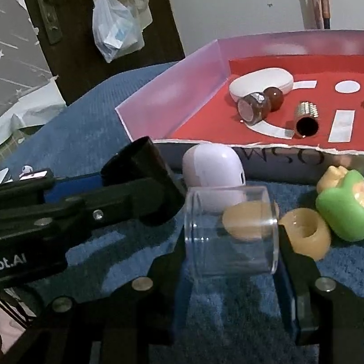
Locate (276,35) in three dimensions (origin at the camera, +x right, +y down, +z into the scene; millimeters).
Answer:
(122, -198, 316)

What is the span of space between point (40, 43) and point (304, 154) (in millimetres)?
926

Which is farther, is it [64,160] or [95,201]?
[64,160]

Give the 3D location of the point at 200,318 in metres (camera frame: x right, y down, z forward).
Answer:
(0.008, 0.079, 0.146)

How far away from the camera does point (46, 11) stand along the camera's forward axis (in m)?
0.73

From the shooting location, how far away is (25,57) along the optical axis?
2.209 feet

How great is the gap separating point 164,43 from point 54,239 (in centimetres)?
141.1

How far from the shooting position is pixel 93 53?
0.94 m

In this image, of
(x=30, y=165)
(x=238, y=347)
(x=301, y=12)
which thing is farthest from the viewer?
(x=301, y=12)

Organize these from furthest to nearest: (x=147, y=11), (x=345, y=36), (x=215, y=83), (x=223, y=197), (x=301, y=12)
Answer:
(x=147, y=11) > (x=301, y=12) > (x=215, y=83) > (x=345, y=36) > (x=223, y=197)

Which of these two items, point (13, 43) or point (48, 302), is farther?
point (13, 43)

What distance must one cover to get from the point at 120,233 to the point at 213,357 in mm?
128

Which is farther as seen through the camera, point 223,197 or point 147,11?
point 147,11

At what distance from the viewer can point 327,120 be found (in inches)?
9.55

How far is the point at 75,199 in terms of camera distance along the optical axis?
0.351ft

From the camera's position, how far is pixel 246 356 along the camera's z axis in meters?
0.12

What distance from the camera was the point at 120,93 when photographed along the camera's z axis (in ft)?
1.77

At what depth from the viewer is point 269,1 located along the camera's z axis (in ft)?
3.32

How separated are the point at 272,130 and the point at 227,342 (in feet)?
0.66

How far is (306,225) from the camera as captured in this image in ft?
0.50

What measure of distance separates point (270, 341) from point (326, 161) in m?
0.12

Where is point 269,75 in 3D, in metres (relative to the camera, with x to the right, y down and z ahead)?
(0.104, -0.130, 0.305)

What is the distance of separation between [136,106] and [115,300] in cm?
22.9
